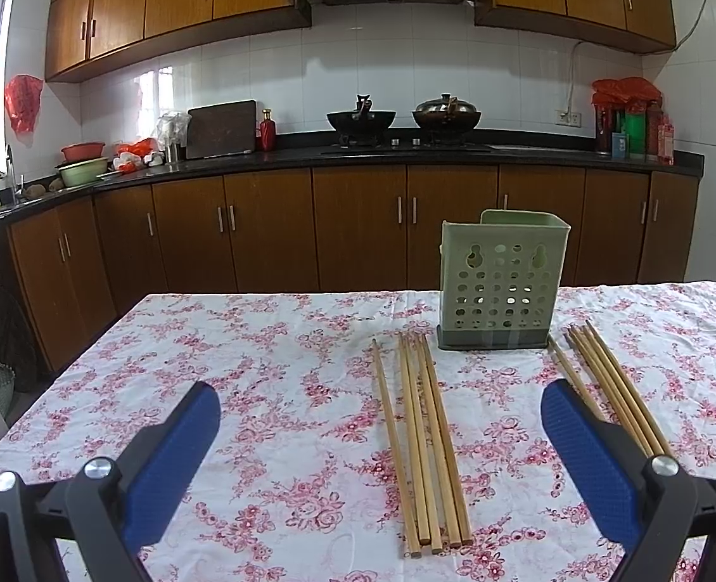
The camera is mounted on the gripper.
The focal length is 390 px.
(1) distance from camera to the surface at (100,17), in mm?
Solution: 1377mm
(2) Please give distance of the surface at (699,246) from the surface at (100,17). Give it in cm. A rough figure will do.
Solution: 344cm
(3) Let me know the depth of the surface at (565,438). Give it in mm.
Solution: 96mm
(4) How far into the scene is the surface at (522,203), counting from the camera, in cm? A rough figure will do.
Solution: 150cm
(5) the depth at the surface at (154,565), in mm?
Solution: 181mm
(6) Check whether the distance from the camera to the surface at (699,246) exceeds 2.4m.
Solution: No
